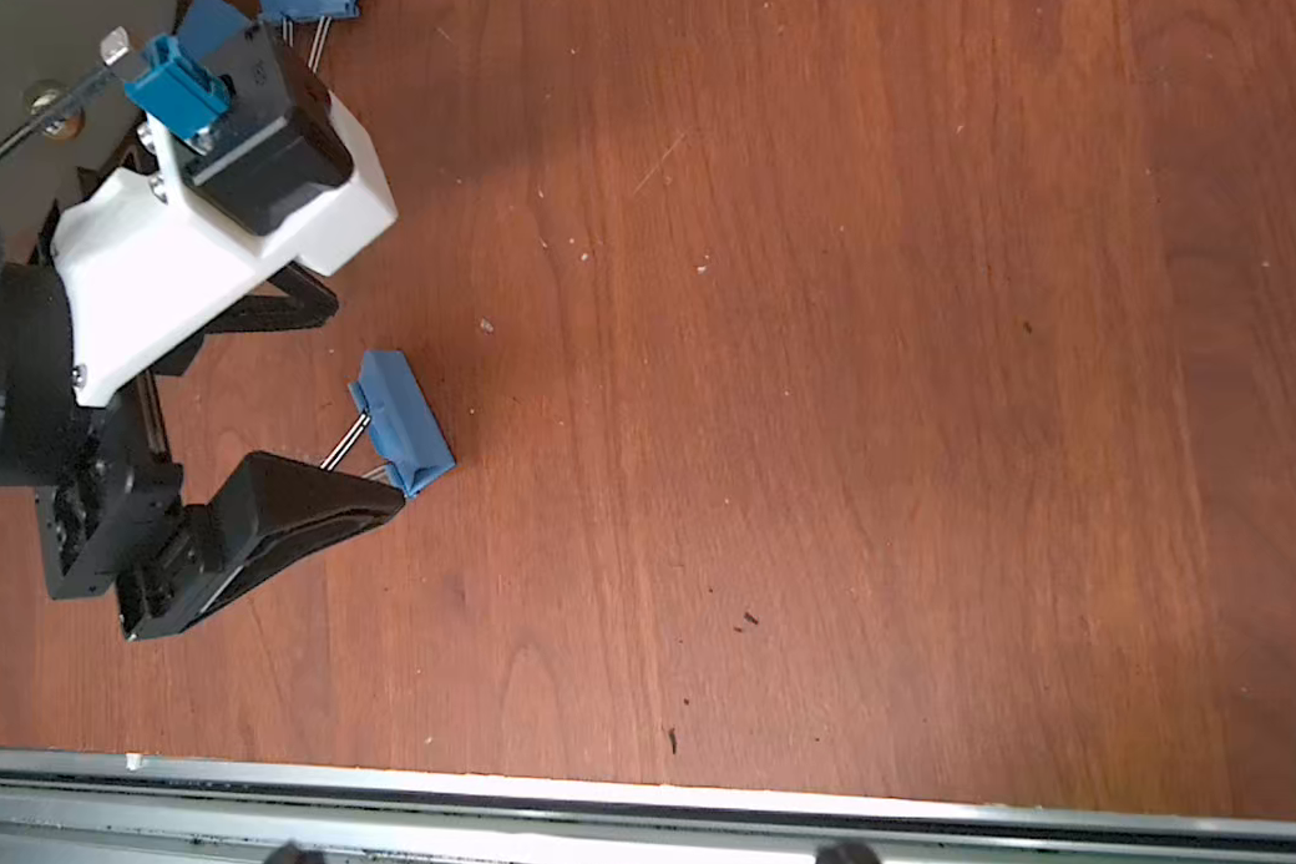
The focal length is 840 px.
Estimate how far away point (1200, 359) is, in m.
0.230
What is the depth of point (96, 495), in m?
0.223
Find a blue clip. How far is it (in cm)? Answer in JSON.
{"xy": [409, 443], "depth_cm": 31.7}
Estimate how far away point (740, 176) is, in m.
0.287
